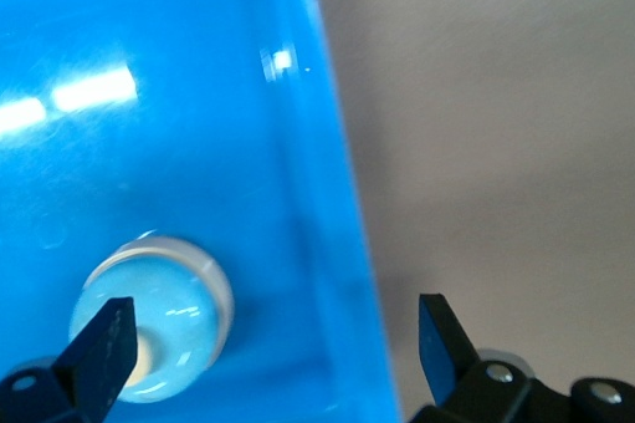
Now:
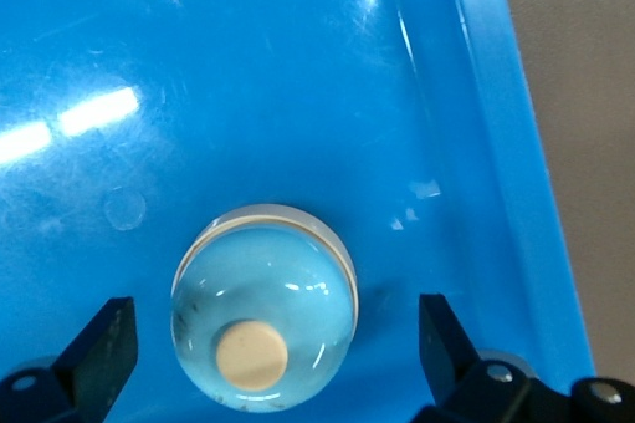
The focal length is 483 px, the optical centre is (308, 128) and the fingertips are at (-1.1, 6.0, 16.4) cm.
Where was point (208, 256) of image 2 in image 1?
[107, 278]
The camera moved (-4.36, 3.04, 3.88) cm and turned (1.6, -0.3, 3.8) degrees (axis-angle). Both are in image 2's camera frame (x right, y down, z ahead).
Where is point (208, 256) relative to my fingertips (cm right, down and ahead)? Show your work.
In image 1: (107, 278)
Lens distortion: small
Corrected for the turn = (107, 278) rotated by (-1.6, 0.3, -3.8) degrees = (119, 306)
Disparity in x = 119 - 208 = -89 px
Pixels from centre = 119 - 308 = -189 px
Depth = (focal length × move right - pixels from centre × move ahead) / disparity = (483 × (-4.36) - (-189) × 3.88) / (-89) = (-2105.88 - (-733.32)) / (-89) = -1372.56 / (-89) = 15.4 cm
Right of the camera = (x - centre x) × depth / focal length = (208 - 308) × 15.4 / 483 = -3.2 cm
Down from the camera = (y - centre y) × depth / focal length = (256 - 128) × 15.4 / 483 = 4.1 cm
Offset = (right, down, depth) - fingertips = (-3.2, 4.1, 15.4) - (-1.1, 6.0, 16.4) = (-2.1, -1.9, -1.0) cm
If I closed now, would that point be between the fingertips? no
